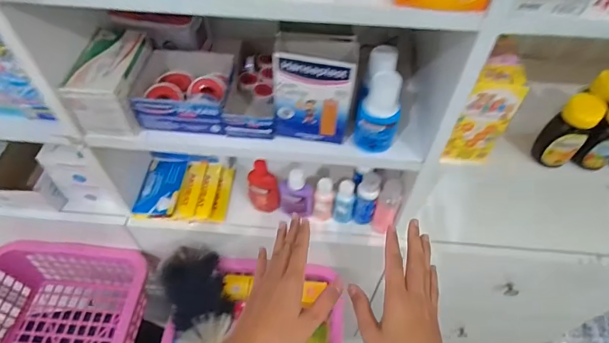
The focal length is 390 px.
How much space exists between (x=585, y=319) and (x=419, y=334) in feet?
3.08

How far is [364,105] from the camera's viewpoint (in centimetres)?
48.7

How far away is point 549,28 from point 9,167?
0.86 metres

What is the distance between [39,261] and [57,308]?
112 millimetres

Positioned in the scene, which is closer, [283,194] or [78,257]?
[283,194]

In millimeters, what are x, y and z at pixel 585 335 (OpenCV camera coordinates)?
(786, 457, 1088)

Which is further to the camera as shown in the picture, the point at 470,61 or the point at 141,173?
the point at 141,173

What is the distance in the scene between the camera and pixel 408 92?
2.027ft

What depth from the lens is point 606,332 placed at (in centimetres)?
113.2

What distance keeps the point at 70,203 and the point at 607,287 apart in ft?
3.79

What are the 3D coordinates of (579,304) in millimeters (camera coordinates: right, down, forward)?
(677, 326, 958)

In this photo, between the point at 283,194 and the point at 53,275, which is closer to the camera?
the point at 283,194

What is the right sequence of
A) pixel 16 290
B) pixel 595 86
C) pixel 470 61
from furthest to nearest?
pixel 16 290 > pixel 595 86 > pixel 470 61

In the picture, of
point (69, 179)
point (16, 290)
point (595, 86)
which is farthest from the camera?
point (16, 290)

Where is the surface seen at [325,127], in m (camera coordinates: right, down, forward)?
(0.028, -0.059, 0.517)

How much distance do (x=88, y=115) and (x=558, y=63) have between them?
2.463ft

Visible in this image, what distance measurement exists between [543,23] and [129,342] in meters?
0.86

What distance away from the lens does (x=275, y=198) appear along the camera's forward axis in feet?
2.27

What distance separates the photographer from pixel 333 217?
720 mm

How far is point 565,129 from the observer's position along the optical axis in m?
0.49

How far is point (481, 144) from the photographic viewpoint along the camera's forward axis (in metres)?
0.51

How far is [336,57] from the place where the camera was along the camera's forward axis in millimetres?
473

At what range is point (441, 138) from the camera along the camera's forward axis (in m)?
0.49
